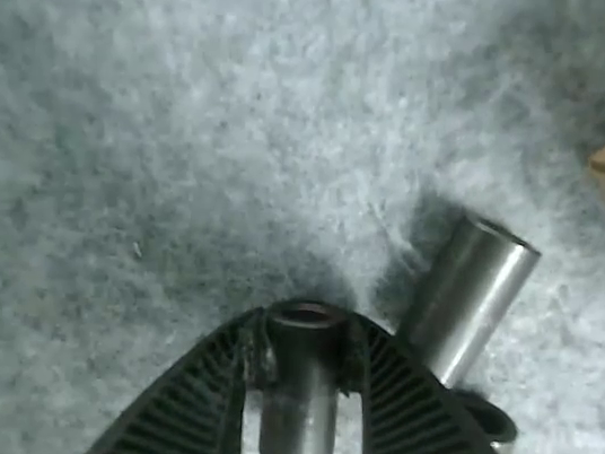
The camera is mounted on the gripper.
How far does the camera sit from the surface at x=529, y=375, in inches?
4.6
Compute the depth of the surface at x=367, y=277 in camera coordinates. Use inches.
4.6
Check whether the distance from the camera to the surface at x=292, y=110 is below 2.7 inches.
no
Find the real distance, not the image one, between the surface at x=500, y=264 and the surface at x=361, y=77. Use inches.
1.9
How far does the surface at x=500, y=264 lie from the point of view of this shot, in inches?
3.9
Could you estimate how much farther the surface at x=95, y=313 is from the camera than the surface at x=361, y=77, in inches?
0.8
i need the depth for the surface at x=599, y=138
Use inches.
4.1
